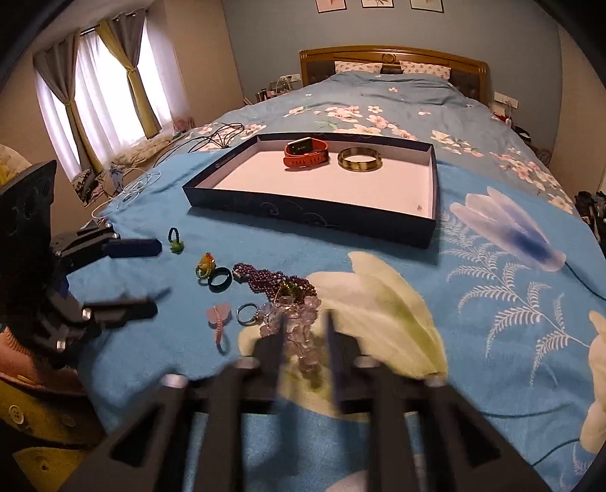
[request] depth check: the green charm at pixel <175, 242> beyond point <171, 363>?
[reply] yes
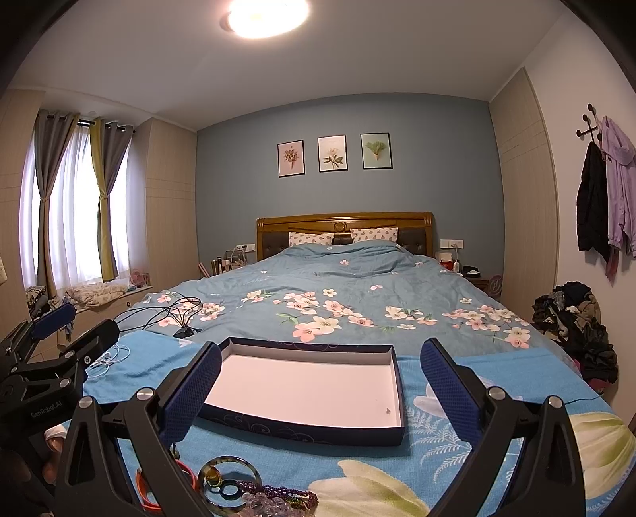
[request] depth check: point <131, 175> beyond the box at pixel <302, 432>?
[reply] yes
